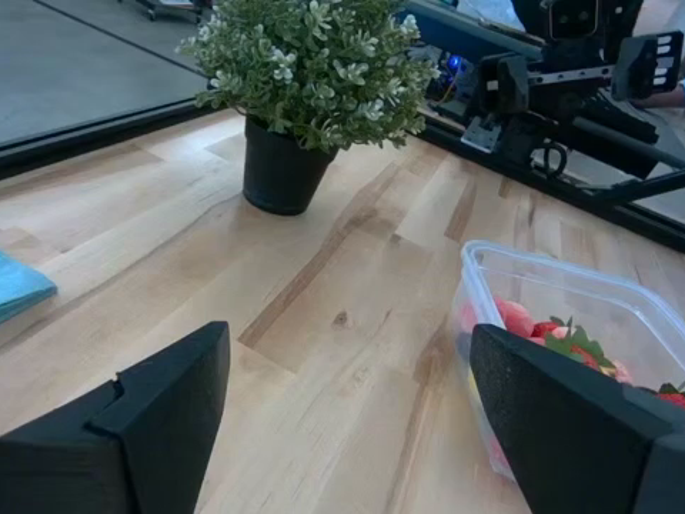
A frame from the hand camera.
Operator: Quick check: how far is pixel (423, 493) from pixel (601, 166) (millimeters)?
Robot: That's roughly 699mm.
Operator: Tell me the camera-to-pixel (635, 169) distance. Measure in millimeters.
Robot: 690mm from the camera.
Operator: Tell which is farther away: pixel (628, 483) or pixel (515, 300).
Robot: The farther one is pixel (515, 300).
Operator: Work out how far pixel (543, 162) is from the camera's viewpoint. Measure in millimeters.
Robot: The depth is 689mm.
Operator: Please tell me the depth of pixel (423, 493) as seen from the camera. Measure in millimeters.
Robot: Close to 223mm.
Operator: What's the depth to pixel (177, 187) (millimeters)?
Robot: I'd estimate 351mm.
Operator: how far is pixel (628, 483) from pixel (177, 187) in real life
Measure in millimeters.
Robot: My estimate is 342mm.
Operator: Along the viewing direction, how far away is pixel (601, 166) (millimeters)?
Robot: The camera is 758mm from pixel (601, 166).
